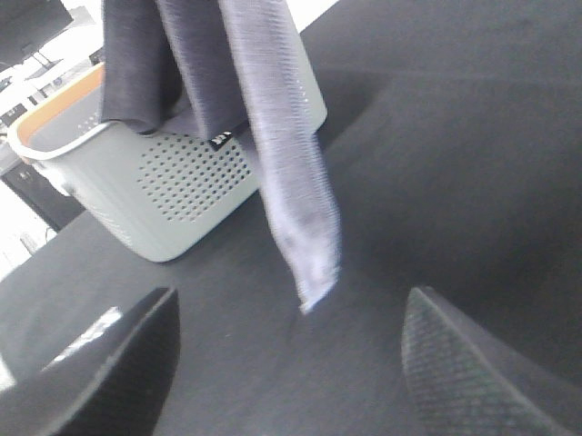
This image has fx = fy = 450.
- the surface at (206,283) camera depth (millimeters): 510
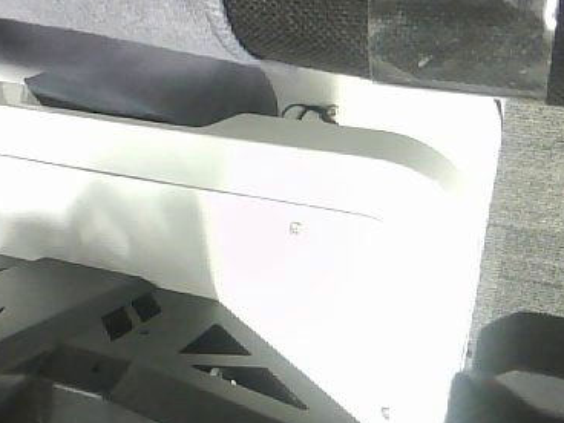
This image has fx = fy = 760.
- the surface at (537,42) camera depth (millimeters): 196
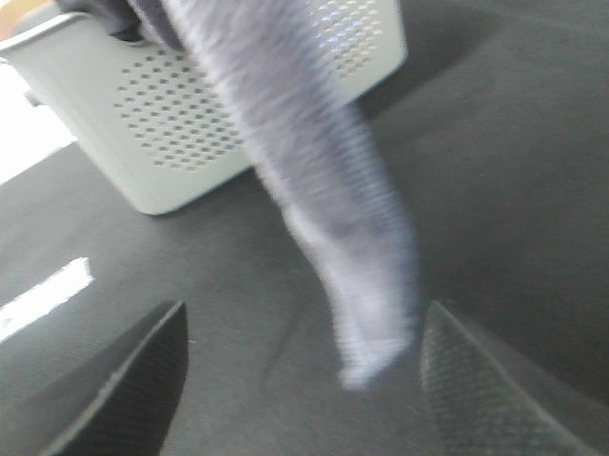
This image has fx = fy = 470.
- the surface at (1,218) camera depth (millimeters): 577
